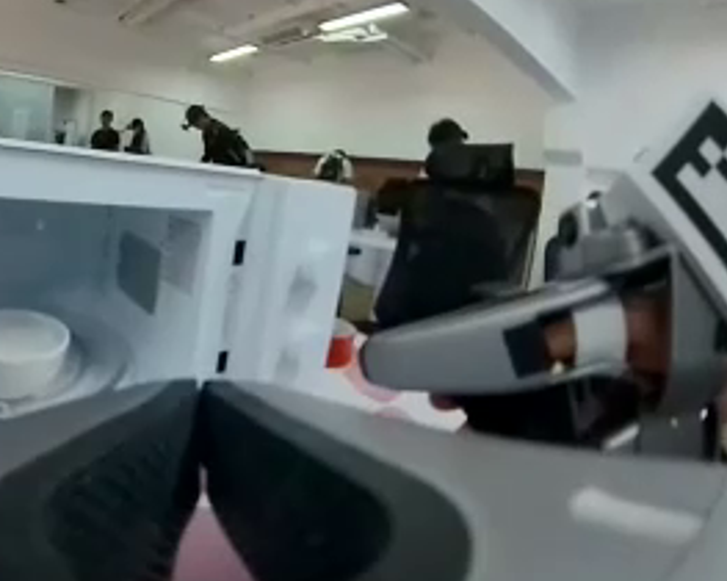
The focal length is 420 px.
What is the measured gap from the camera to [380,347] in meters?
0.19

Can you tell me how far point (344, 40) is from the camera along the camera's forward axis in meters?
4.38

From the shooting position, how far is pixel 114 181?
0.24m

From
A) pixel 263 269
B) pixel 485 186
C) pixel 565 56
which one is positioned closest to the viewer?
pixel 263 269

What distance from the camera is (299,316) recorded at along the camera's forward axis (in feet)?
1.25

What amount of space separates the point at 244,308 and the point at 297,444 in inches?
11.19

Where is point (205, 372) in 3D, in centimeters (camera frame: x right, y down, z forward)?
(-13.1, 7.6, 35.6)

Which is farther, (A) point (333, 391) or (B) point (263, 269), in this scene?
(A) point (333, 391)

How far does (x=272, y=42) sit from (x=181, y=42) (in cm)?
126.7

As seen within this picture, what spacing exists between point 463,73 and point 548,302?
16.505 feet

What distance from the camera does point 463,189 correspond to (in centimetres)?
155.7

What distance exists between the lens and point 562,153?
4.33 meters

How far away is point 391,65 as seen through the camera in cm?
465.3

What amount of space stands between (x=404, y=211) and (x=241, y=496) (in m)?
1.62

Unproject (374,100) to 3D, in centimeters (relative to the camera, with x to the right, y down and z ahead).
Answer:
(23.8, -219.4, 477.7)

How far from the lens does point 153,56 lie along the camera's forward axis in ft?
13.86

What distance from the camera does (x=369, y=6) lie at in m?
3.87

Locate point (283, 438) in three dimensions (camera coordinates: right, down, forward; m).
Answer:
(-0.015, 0.031, 0.089)

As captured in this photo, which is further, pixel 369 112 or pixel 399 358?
pixel 369 112

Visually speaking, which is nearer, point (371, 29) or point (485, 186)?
point (485, 186)

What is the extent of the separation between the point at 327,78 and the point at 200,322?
5239mm

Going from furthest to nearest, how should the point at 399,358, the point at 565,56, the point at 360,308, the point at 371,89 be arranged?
the point at 371,89, the point at 565,56, the point at 360,308, the point at 399,358

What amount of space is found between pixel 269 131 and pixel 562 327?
5.52 m
